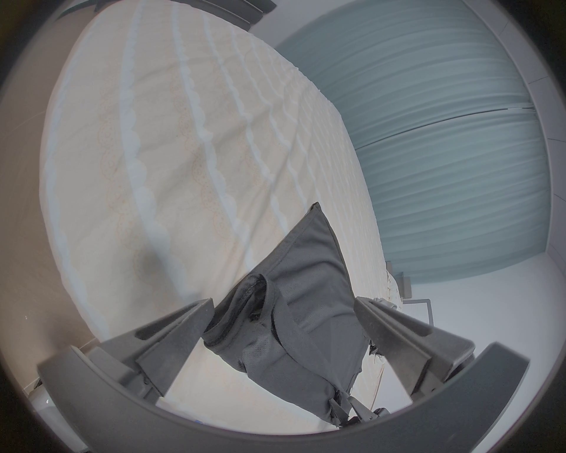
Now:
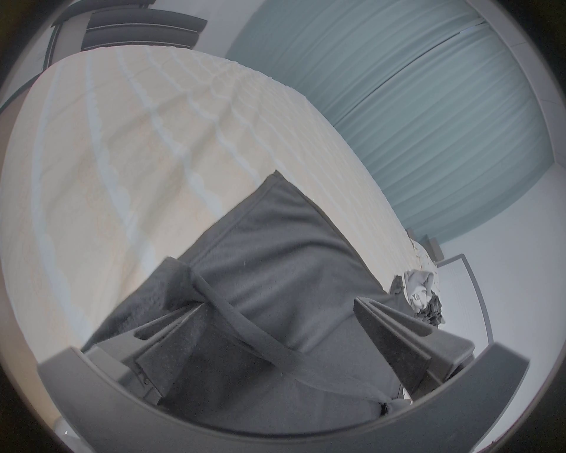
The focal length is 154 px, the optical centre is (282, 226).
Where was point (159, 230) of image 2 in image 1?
[255, 238]
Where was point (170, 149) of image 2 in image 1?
[261, 170]
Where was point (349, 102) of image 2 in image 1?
[376, 133]
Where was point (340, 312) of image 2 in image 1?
[330, 311]
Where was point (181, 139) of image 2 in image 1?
[267, 162]
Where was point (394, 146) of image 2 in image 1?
[401, 187]
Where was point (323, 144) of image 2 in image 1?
[346, 173]
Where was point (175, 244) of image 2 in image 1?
[263, 250]
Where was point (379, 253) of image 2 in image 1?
[360, 277]
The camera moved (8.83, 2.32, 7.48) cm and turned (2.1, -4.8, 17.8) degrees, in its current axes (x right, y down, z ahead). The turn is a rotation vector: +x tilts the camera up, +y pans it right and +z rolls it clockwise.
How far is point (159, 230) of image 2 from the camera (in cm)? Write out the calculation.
Same point in image 1: (255, 238)
Lens distortion: too large to triangulate
Depth ≈ 10.3 cm
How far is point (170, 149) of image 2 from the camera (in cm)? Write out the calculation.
Same point in image 1: (261, 170)
Lens distortion: too large to triangulate
Depth ≈ 13.3 cm
